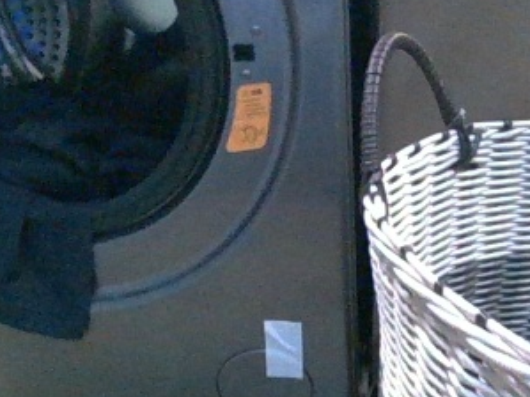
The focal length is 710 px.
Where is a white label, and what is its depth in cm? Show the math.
Pixel: (284, 334)
Endpoints: (284, 321), (284, 378)
Apparent size = 378 - 321 = 57 px
Physical size ≈ 5.6 cm
Depth = focal length × physical size / apparent size = 710 × 5.6 / 57 = 69.8 cm
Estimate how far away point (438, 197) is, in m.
0.54
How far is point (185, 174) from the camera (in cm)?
63.1
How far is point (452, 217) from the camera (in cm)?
55.5
